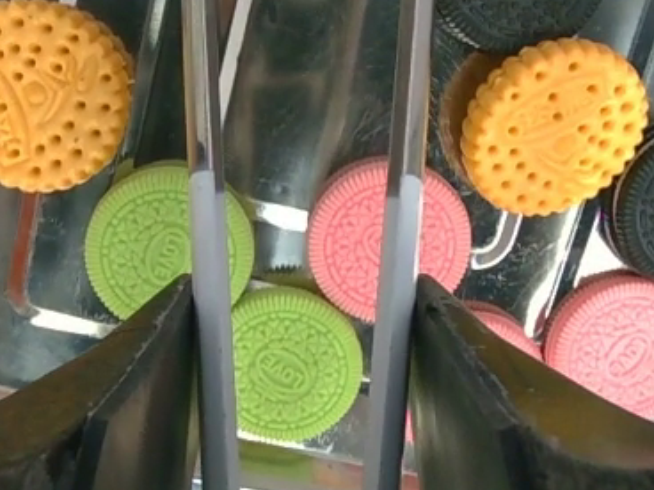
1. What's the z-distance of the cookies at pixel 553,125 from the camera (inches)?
around 7.5 in
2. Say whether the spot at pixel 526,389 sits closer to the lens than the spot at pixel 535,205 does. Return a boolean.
true
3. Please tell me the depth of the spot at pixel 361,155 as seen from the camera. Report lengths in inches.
around 8.3 in
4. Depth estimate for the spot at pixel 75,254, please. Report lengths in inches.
around 8.3 in
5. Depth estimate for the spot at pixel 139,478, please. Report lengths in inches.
around 3.1 in
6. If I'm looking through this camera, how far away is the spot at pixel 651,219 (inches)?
around 8.1 in
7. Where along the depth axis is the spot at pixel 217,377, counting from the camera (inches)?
around 4.8 in
